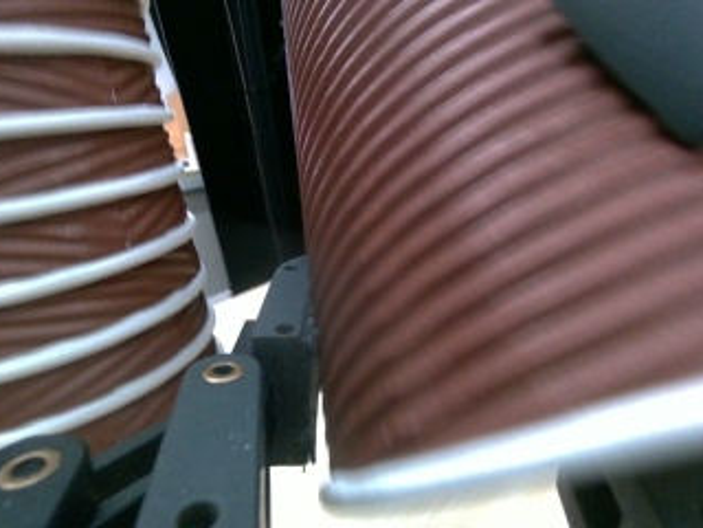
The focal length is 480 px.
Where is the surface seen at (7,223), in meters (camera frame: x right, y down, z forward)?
(-0.066, -0.008, 0.089)

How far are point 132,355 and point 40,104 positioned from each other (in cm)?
5.5

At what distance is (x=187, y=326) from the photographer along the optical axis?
0.122 meters

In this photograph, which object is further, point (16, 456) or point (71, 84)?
point (71, 84)

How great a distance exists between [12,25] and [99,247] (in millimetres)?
44

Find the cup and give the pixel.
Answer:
(541, 245)

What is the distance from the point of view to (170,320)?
0.381 ft

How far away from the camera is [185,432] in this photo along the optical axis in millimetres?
67

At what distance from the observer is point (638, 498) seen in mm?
60

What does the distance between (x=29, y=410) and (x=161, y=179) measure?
0.185 feet

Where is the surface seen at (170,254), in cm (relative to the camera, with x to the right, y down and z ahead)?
(-4.5, -0.2, 11.8)

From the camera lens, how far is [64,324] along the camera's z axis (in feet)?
0.315

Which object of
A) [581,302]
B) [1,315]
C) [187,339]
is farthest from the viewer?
[187,339]

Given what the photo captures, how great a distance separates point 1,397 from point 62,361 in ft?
0.041

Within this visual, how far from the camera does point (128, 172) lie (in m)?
0.106

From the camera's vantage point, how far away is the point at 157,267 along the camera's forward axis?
0.370ft

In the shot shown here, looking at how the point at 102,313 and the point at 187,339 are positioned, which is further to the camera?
the point at 187,339

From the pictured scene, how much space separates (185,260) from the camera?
124mm
